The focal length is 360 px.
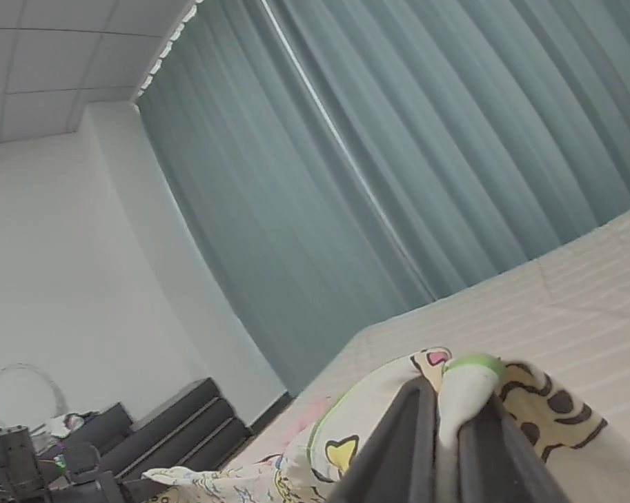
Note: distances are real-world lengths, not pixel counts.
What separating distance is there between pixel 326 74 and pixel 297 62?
8.93 inches

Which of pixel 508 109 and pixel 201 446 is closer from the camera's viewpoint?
pixel 508 109

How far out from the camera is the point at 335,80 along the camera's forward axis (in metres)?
1.795

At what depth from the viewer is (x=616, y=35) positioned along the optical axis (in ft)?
3.040

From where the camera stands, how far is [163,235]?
2898 millimetres

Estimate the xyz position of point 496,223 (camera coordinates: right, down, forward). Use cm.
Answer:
(84.6, -11.7, 153.0)

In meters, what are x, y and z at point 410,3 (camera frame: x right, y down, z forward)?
(0.391, -1.177, 1.408)

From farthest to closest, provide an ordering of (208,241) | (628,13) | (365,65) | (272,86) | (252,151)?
(208,241)
(252,151)
(272,86)
(365,65)
(628,13)

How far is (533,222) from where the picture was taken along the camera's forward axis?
1.417 meters

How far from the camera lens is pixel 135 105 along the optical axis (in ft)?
10.148

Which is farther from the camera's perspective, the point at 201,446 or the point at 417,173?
the point at 201,446

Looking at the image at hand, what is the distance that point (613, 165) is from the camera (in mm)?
1120

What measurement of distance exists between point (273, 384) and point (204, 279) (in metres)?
1.002

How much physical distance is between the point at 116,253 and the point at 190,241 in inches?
25.24

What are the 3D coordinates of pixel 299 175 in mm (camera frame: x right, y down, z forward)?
(-99, -446, 2143)

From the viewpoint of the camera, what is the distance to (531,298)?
0.941 m

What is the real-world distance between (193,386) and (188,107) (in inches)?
80.27

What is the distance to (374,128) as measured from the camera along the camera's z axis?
1.748m

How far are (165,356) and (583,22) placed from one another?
346.2 cm

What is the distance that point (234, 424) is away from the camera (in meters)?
2.647

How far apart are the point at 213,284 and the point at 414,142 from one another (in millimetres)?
2064

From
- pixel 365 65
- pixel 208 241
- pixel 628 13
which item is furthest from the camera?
pixel 208 241

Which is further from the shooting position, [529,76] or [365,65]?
[365,65]
